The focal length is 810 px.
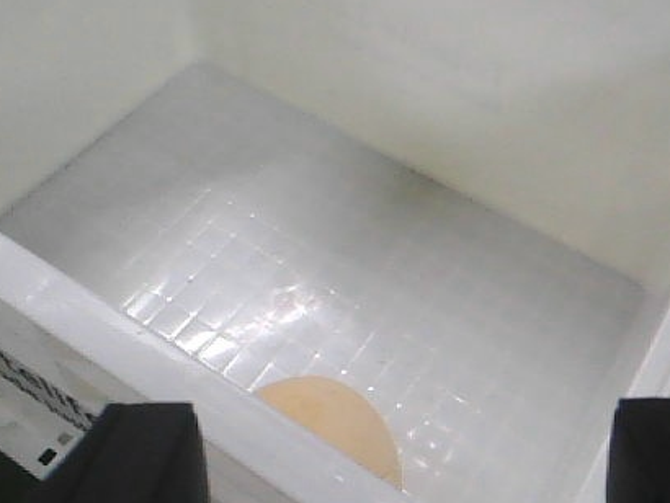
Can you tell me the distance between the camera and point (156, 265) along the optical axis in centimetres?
45.9

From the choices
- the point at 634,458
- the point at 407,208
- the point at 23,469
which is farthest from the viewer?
the point at 407,208

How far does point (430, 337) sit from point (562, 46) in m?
0.170

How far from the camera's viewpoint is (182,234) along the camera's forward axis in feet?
1.535

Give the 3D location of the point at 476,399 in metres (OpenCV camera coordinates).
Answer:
(0.075, 0.079, 0.425)

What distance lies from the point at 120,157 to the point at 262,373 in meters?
0.167

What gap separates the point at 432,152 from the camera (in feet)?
1.602

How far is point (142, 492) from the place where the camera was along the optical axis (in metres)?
0.090

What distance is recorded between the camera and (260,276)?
18.21 inches

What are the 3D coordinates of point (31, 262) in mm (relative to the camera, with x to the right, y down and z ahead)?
(-75, 3, 209)

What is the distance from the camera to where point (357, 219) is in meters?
0.473

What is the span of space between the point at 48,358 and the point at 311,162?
288 mm

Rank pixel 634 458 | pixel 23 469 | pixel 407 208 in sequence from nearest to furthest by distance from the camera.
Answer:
pixel 634 458 → pixel 23 469 → pixel 407 208

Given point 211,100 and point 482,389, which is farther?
point 211,100

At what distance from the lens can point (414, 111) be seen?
47.3cm

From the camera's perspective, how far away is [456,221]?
483mm

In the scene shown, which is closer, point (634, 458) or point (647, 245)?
point (634, 458)

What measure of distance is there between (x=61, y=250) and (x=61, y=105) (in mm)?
84

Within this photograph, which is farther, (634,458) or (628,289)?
(628,289)

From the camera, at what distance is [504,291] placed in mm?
460

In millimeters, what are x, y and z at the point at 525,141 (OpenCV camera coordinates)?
(104, -60, 433)

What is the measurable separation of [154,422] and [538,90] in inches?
13.33

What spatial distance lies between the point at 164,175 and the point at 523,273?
220mm
